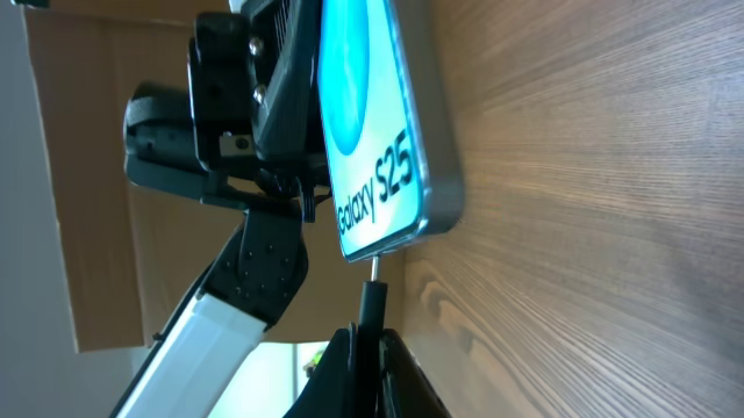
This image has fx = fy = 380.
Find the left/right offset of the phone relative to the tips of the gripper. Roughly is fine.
Right by 5 millimeters

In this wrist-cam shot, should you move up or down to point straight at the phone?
Up

